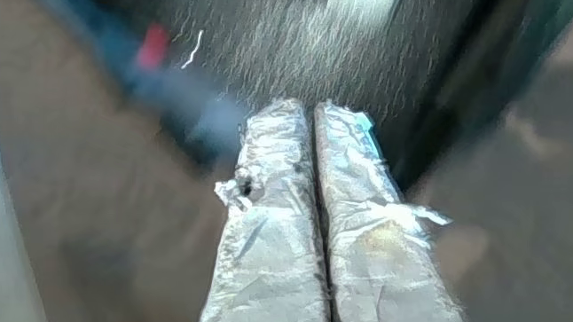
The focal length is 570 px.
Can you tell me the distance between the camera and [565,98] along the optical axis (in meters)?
0.360

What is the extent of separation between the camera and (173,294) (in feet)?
1.993

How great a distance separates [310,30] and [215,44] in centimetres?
5.7

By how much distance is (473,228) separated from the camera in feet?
1.360

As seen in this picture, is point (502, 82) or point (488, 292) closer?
point (502, 82)

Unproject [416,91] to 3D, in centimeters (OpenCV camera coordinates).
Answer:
(5.6, -3.0, 25.7)

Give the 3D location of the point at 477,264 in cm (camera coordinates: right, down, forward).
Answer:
(13.6, 7.5, 42.1)

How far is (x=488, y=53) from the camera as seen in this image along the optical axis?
0.228 metres

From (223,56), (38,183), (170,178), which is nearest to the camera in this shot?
(223,56)

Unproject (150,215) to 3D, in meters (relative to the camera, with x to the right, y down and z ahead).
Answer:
(-0.143, 0.058, 0.591)

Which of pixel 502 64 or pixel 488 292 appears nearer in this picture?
pixel 502 64

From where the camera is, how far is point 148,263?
61.5 centimetres

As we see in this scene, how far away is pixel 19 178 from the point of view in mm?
701

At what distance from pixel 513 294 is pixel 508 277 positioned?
0.045ft

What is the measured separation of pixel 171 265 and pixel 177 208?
2.77 inches

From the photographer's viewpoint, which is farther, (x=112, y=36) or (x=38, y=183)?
(x=38, y=183)

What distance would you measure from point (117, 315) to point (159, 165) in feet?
0.728

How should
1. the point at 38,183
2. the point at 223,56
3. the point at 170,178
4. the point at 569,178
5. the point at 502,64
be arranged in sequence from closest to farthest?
the point at 502,64
the point at 223,56
the point at 569,178
the point at 170,178
the point at 38,183

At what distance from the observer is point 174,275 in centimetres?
59.9

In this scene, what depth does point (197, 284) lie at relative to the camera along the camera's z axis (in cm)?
58.5

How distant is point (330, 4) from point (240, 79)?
0.065 metres

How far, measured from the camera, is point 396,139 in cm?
26.8

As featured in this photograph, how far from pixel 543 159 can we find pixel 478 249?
0.265ft
